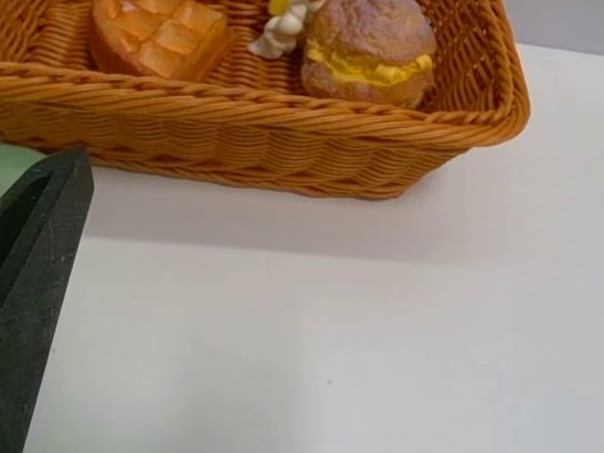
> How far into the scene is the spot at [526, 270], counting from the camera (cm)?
Approximately 39.1 cm.
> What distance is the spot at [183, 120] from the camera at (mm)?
Approximately 326 mm.
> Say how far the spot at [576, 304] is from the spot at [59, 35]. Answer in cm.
Approximately 33.6 cm.
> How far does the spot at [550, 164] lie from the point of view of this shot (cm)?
Approximately 44.9 cm.
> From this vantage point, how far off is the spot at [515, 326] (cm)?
Approximately 36.5 cm.
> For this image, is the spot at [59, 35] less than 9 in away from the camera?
No.
